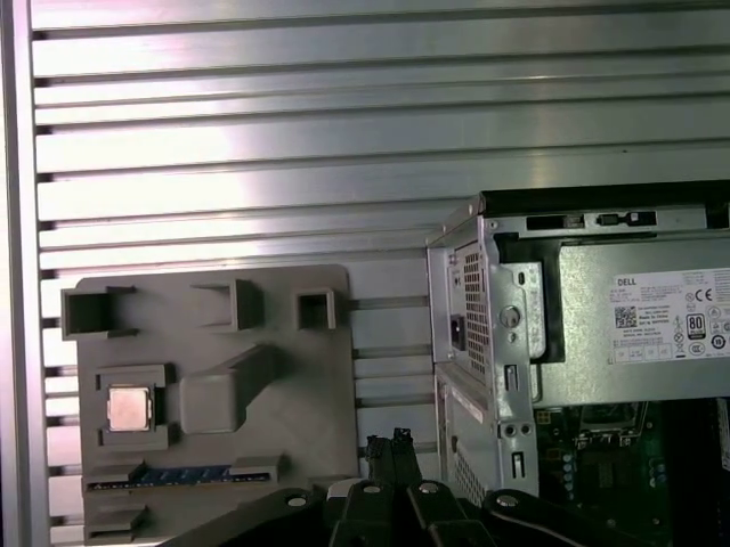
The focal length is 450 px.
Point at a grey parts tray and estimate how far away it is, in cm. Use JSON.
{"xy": [217, 390], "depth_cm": 22.0}
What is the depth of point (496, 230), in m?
0.20
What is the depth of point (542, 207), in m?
0.20
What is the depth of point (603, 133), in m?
0.38
